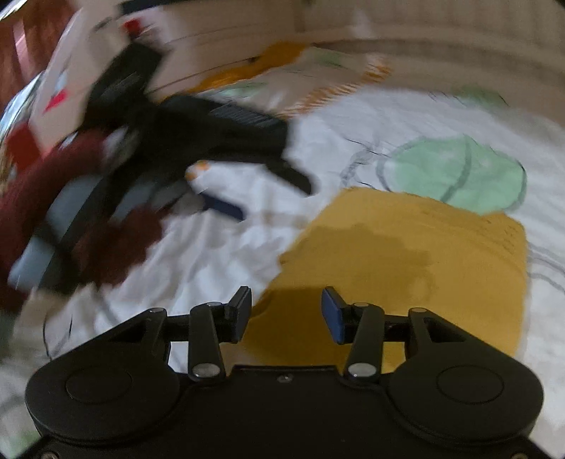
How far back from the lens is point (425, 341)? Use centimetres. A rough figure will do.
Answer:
Approximately 6 cm
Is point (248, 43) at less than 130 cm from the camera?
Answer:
Yep
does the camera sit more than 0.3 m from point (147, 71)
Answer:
Nope
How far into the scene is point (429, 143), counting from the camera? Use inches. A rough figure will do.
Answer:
Approximately 16 in
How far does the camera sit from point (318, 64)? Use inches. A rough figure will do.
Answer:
Approximately 36 in
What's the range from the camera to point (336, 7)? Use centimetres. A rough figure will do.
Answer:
Approximately 88 cm
